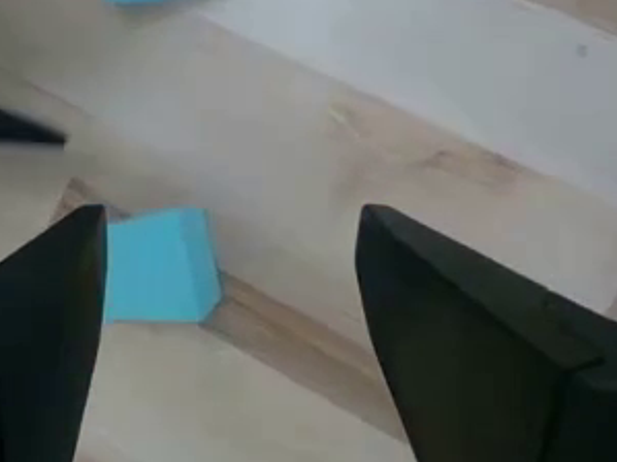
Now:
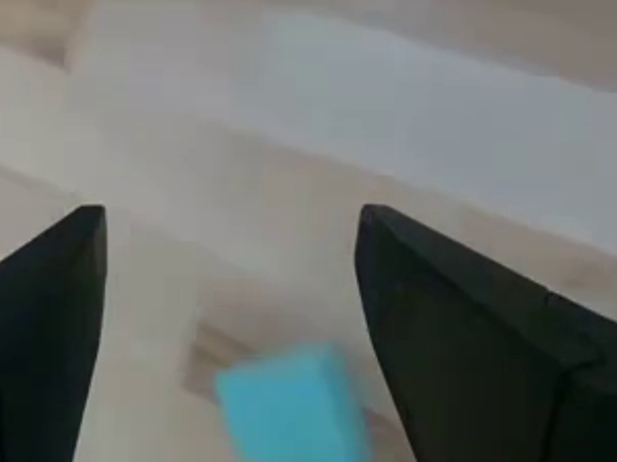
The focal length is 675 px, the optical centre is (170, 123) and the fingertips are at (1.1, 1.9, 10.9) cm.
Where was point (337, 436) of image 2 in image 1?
[192, 295]
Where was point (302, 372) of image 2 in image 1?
[165, 234]
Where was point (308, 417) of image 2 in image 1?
[164, 270]
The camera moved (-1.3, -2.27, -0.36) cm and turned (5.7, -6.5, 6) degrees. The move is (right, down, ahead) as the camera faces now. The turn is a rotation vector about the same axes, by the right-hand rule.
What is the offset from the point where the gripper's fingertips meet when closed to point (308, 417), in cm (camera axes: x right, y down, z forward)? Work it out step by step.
Same point in image 1: (164, 270)
Lens distortion: small
Without the rotation = (164, 270) rotated by (-5.7, 6.5, -6) degrees = (261, 339)
Disparity in y = 339 - 417 = -78 px
Pixels from centre = 339 - 123 = 216 px
Depth = (focal length * move down - pixels from centre * move ahead) / disparity = (675 * (-2.27) - 216 * (-0.36)) / (-78) = (-1532.25 - (-77.76)) / (-78) = -1454.49 / (-78) = 18.6 cm
Right of the camera = (x - centre x) * depth / focal length = (308 - 170) * 18.6 / 675 = 3.8 cm
Down from the camera = (y - centre y) * depth / focal length = (417 - 123) * 18.6 / 675 = 8.1 cm
Offset = (right, down, depth) - fingertips = (3.8, 8.1, 18.6) - (1.1, 1.9, 10.9) = (2.7, 6.2, 7.7) cm
Would closing now pinch that exact spot? no
